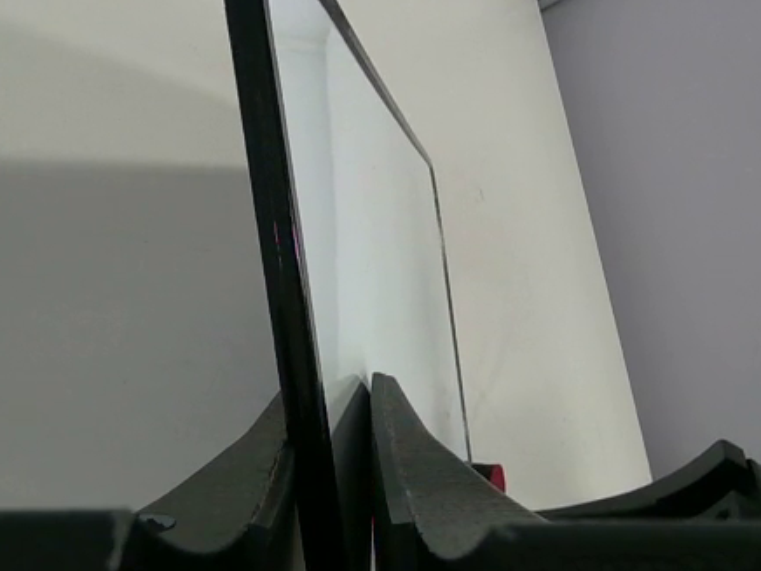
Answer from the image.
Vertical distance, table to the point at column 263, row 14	23 centimeters
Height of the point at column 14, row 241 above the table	0 centimeters
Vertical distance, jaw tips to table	19 centimeters
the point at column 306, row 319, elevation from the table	22 centimeters
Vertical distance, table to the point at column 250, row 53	22 centimeters
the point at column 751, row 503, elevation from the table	22 centimeters
